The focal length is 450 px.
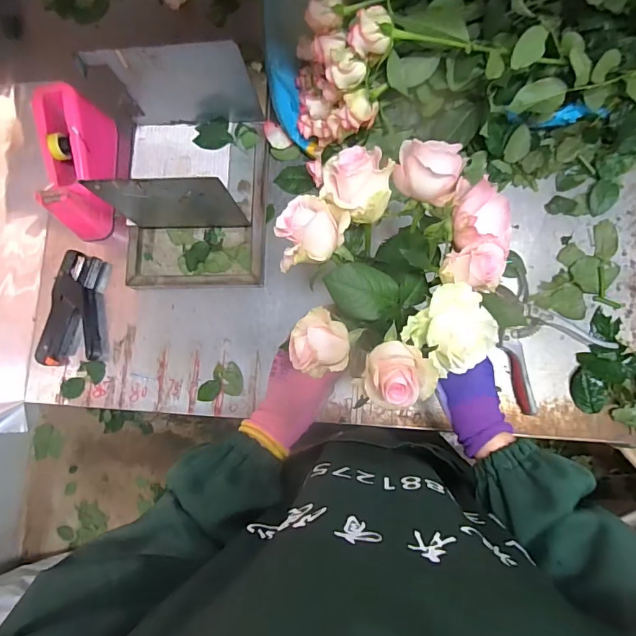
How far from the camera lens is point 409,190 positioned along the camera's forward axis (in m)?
0.428

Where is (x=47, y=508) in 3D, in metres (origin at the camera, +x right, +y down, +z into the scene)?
(-0.843, 0.592, 1.405)

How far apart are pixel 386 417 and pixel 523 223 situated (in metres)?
0.344

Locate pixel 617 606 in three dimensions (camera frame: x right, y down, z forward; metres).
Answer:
(0.213, 0.206, 0.321)

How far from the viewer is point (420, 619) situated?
0.677 ft

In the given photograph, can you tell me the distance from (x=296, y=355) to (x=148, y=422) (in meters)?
1.187

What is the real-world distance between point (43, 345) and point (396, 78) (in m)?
0.621

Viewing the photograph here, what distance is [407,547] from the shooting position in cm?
26.7

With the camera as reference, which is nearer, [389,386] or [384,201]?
[389,386]

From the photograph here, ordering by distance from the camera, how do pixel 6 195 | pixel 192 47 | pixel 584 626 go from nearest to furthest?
pixel 584 626 < pixel 192 47 < pixel 6 195

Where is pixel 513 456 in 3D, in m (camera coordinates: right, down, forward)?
(0.175, 0.125, 0.405)

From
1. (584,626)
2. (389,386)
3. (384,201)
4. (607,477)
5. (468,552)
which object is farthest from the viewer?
(607,477)

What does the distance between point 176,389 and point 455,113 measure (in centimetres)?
55.4

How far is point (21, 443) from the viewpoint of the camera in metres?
1.380

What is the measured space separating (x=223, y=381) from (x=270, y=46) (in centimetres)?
53.5

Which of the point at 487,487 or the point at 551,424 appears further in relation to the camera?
the point at 551,424

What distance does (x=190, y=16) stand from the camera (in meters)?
0.777

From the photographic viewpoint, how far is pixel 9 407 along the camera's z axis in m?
0.700

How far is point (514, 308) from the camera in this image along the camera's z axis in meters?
0.442

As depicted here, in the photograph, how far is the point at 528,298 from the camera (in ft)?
2.071

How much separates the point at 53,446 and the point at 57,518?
0.704ft

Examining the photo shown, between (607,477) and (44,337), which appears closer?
(44,337)

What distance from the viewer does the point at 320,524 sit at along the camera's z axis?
10.85 inches
